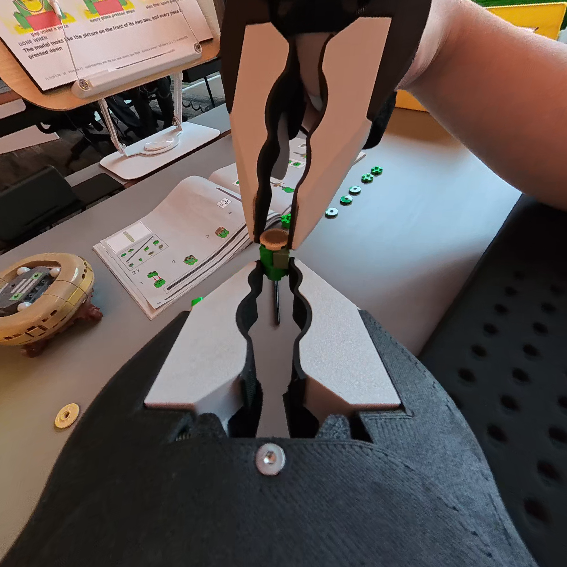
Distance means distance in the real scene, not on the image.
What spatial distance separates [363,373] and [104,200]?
19.72 inches

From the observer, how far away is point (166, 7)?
38.4 cm

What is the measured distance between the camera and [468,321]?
0.186m

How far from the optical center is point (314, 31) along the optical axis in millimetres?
126

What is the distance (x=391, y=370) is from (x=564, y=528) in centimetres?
14.2

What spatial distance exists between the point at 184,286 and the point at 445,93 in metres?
0.286

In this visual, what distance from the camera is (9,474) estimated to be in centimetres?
17.6

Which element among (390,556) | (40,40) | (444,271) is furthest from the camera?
(40,40)

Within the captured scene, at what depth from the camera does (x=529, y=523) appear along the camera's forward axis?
12.1 cm

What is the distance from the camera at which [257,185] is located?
12.1cm

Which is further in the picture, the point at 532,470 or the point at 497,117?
the point at 497,117

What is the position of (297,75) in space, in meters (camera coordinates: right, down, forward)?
(0.007, -0.103, 0.125)

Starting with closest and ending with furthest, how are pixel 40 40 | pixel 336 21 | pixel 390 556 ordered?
pixel 390 556
pixel 336 21
pixel 40 40

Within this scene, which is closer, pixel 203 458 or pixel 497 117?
pixel 203 458

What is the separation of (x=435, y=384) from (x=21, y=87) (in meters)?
0.528

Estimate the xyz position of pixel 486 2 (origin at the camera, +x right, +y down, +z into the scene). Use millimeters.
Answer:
(427, -592, 543)

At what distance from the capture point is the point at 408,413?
0.204 ft

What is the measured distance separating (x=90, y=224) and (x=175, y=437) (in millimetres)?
435

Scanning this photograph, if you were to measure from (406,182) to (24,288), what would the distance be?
0.439 metres

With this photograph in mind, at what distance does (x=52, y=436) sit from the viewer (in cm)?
18.9

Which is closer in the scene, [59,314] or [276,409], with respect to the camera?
[276,409]

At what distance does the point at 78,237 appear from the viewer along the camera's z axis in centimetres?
35.7

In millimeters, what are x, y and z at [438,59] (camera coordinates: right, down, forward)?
(108, -157, 180)
